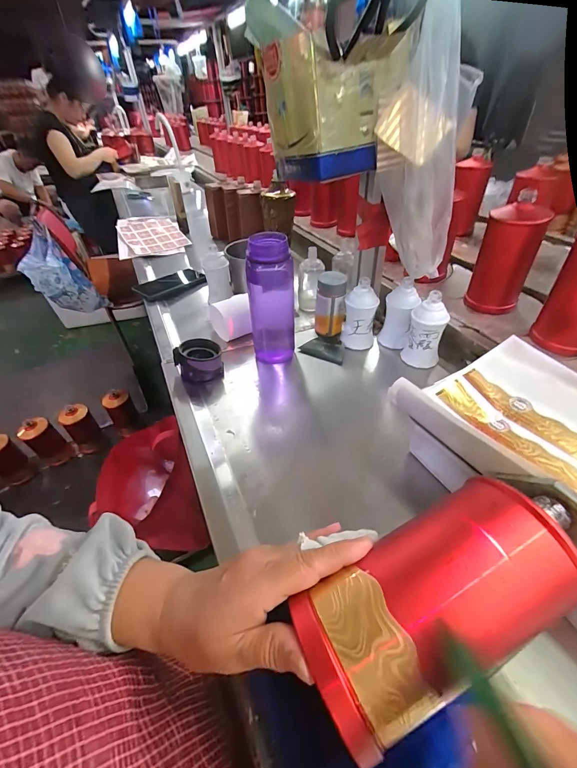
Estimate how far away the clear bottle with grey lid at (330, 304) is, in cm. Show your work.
Edge pixels: (333, 271), (327, 338)
Real span ≈ 12.2 cm
Span in the image = sqrt((333 - 327)^2 + (338 - 271)^2) = 67 px
Focal length ≈ 330 px
Depth = focal length * real span / span in the image = 330 * 12.2 / 67 = 60.1 cm
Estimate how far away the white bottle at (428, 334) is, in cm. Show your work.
Edge pixels: (437, 290), (415, 368)
Real span ≈ 13.0 cm
Span in the image = sqrt((437 - 415)^2 + (368 - 290)^2) = 81 px
Depth = focal length * real span / span in the image = 330 * 13.0 / 81 = 53.0 cm
